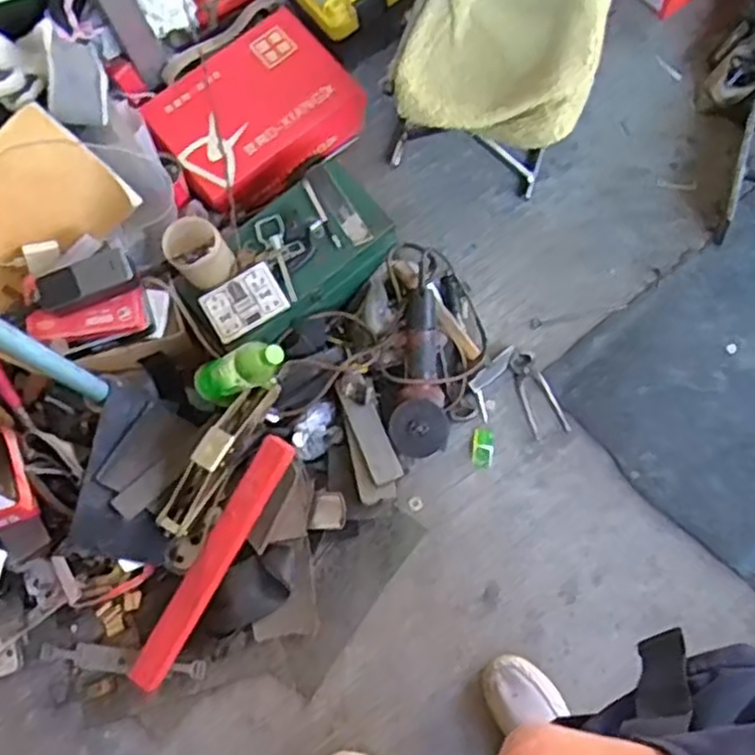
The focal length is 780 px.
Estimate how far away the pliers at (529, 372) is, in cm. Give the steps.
Edge pixels: (527, 351), (563, 431)
Physical size across the line of sight: about 15.6 cm
Size in pixels = sqrt((563 - 527)^2 + (431 - 351)^2) = 88 px
Depth = focal length * physical size / size in pixels = 780 * 15.6 / 88 = 138.3 cm
